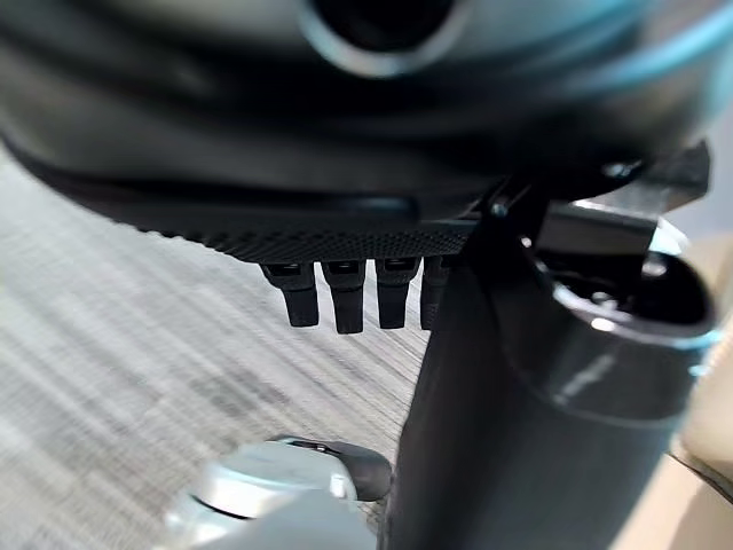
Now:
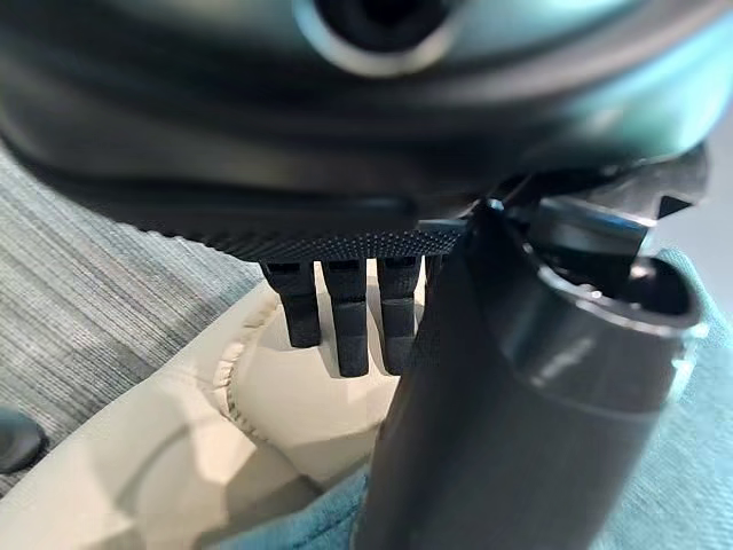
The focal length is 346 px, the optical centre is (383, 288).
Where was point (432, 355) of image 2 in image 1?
on the gripper
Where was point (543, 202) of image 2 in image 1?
on the gripper
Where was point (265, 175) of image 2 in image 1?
on the gripper
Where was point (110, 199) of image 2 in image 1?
on the gripper
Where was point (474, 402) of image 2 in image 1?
on the gripper
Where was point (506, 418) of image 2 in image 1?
on the gripper
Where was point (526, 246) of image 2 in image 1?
on the gripper
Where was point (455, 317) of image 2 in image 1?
on the gripper
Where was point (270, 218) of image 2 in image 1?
on the gripper
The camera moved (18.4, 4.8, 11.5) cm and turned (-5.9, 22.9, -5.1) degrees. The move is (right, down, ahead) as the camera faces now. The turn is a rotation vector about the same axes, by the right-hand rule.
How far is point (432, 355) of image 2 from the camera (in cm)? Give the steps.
Match in image 1: it moves with the camera, so can't triangulate
Depth by eye ~ 7.9 cm
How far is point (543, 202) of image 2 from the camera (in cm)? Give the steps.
Match in image 1: it moves with the camera, so can't triangulate
Depth by eye ~ 5.8 cm
